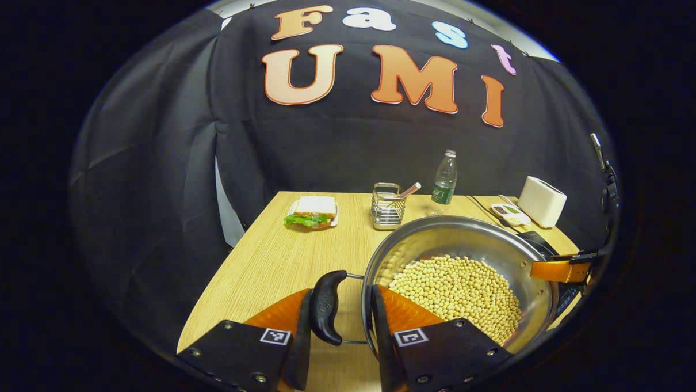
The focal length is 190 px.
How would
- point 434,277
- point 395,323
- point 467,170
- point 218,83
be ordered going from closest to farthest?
point 395,323
point 434,277
point 218,83
point 467,170

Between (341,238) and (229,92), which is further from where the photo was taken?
(229,92)

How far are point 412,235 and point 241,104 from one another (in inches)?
30.34

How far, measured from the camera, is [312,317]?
0.295ft

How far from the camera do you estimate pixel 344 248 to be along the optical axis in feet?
1.140

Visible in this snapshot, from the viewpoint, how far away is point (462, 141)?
2.082ft

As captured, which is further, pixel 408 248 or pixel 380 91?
pixel 380 91

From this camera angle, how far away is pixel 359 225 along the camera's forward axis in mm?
438

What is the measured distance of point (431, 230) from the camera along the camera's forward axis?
0.235 m

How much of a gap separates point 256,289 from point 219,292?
0.221 feet

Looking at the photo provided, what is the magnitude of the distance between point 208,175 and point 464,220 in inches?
33.70

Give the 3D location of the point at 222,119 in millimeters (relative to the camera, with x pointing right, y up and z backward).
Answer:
(-517, 365, -570)

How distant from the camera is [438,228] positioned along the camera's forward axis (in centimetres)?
23.6

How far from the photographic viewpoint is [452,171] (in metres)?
0.455

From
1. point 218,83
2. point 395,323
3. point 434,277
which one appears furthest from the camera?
point 218,83

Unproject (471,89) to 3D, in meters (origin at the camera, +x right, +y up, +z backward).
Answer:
(0.523, 0.506, -0.512)

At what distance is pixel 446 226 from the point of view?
23.6 centimetres

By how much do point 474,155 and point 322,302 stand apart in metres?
0.840

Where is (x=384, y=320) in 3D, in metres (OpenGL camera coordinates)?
(0.022, -0.081, -0.082)

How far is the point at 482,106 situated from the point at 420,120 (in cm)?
32.5

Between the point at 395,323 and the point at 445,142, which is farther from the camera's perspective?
the point at 445,142

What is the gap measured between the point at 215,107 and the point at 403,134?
78.5 centimetres

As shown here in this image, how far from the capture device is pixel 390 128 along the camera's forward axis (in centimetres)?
66.1
